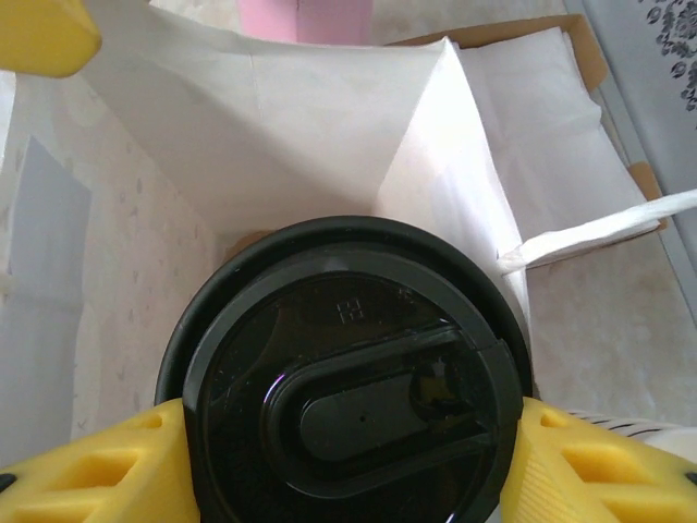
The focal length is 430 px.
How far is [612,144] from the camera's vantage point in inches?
14.71

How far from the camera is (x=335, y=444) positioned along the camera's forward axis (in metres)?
0.086

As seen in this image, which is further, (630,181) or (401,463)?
(630,181)

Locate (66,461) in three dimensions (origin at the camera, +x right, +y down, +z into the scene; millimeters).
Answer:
(-46, 32, 69)

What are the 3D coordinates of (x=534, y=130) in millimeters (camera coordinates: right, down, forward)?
(159, -117, 366)

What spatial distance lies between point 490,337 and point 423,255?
0.078 feet

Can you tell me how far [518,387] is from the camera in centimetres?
8.5

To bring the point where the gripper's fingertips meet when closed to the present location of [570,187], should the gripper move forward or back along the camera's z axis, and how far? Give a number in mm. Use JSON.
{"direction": "forward", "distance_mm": 266}

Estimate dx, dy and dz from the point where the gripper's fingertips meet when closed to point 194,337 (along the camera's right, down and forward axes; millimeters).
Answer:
(-35, -20, 1)

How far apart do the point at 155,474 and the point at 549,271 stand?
1.268 feet

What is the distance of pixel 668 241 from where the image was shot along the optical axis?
0.415 m

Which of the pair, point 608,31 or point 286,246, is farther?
point 608,31

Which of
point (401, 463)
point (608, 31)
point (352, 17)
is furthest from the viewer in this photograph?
point (608, 31)

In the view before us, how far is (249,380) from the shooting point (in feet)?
0.286

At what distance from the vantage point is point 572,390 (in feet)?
1.213

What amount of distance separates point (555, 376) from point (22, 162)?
15.40 inches

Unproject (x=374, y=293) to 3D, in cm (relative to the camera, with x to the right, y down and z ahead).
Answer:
(0.5, 0.6, 9.0)

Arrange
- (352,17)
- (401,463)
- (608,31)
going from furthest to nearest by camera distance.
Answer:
1. (608,31)
2. (352,17)
3. (401,463)

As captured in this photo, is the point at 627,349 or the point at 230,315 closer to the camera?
the point at 230,315

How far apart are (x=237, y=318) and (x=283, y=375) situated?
1.5 cm

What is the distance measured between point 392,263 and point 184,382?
5.3 cm

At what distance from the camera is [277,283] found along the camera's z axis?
0.087 metres

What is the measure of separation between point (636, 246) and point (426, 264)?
0.398 metres

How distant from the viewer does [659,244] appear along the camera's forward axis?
1.331 feet

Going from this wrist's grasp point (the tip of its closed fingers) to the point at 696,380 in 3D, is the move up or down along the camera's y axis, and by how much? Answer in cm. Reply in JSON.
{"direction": "down", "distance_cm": 6.8}

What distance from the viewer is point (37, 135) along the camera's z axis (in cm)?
11.7

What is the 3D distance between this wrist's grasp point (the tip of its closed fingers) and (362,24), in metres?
0.305
